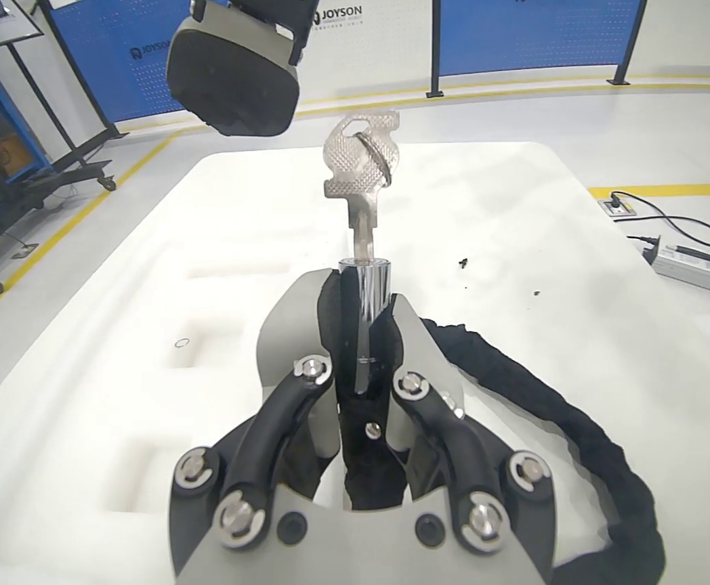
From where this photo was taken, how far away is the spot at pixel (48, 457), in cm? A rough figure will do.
18 cm.

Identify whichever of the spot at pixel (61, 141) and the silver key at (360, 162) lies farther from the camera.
The spot at pixel (61, 141).

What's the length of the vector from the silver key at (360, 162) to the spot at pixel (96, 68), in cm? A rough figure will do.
388 cm.

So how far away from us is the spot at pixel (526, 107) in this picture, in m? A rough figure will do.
2.29 m.

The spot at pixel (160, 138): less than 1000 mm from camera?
No.

